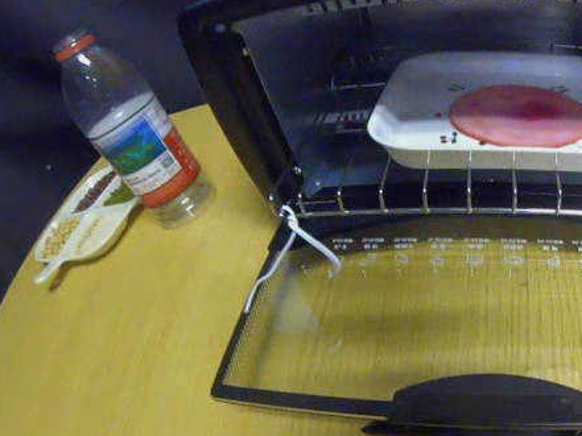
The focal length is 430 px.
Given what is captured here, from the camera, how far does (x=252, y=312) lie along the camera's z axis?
0.923 feet

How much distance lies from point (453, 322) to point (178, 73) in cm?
71.6

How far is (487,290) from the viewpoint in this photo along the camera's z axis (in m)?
0.22

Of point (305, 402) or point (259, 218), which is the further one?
point (259, 218)

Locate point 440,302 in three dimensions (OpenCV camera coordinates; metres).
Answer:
(0.086, 0.056, 0.230)

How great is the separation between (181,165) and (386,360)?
0.27 metres

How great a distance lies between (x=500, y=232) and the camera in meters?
0.26

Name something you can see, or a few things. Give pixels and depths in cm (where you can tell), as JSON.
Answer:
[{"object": "white square tray", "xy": [512, 120]}, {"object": "clear water bottle", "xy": [133, 133]}, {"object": "dark handle", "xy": [492, 407], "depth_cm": 16.0}, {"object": "small dish", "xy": [85, 219]}]

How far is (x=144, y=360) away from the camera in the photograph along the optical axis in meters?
0.29

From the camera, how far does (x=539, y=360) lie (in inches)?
6.92

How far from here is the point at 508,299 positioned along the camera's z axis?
0.699 ft

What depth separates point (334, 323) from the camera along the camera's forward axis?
247 mm

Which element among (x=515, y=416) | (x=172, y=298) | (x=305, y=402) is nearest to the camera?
(x=515, y=416)

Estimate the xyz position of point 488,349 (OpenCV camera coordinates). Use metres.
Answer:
(0.101, 0.078, 0.193)

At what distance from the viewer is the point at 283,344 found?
250 mm

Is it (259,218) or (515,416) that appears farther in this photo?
(259,218)

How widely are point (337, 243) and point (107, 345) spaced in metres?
0.22

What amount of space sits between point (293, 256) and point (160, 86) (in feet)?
2.02
